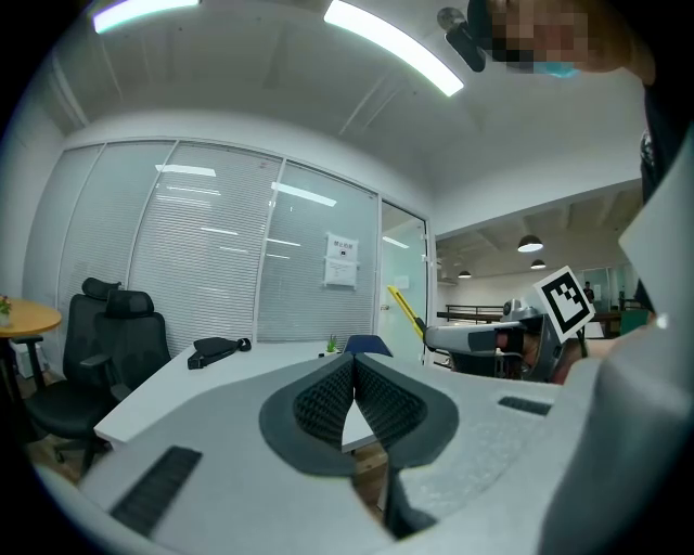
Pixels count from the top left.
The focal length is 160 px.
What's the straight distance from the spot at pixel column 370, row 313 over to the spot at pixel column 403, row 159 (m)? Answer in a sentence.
I'd say 2.27 meters.

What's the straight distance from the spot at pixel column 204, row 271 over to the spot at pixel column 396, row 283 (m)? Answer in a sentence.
I'd say 1.81 meters.

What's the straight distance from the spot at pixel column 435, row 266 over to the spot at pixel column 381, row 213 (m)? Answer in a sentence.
I'd say 1.12 meters.

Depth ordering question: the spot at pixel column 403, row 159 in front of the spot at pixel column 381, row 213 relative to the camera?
No

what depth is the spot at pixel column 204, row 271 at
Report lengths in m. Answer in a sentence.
It's roughly 0.94 meters from the lens.

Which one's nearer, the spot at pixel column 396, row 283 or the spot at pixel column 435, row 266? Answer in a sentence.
That's the spot at pixel column 396, row 283.

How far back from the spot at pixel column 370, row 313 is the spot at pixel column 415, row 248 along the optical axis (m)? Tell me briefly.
About 0.51 meters.

